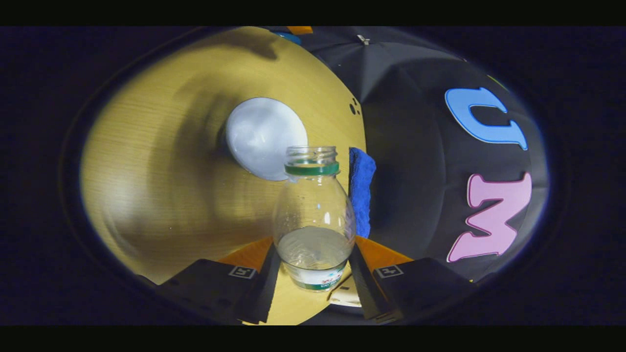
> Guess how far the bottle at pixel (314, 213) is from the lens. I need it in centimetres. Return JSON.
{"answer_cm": 9.6}
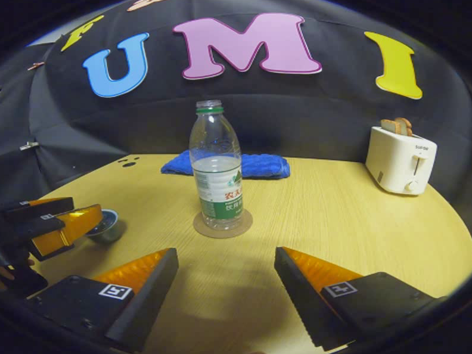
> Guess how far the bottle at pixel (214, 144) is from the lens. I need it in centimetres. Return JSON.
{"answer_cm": 20.0}
